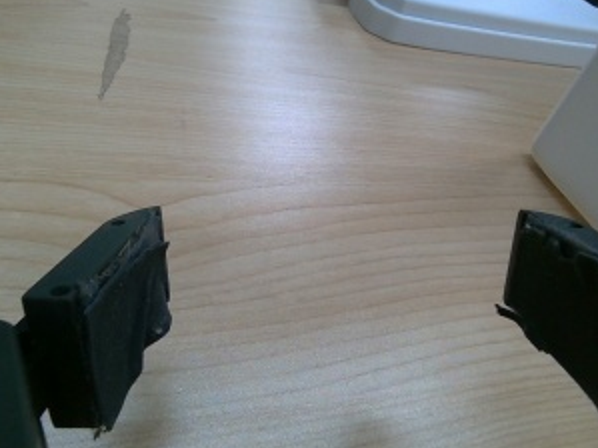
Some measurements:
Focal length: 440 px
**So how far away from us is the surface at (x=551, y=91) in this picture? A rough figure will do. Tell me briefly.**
Depth: 306 mm.

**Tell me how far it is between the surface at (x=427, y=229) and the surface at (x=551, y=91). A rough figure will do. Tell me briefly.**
Looks like 203 mm.

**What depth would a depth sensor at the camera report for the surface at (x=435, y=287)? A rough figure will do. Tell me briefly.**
Roughly 157 mm.

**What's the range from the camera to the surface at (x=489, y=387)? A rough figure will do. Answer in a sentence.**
It's 134 mm away.

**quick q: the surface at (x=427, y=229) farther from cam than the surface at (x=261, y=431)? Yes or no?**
Yes

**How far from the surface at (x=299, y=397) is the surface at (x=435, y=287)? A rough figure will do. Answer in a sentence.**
I'd say 67 mm.

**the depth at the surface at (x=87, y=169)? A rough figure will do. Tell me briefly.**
About 160 mm from the camera.

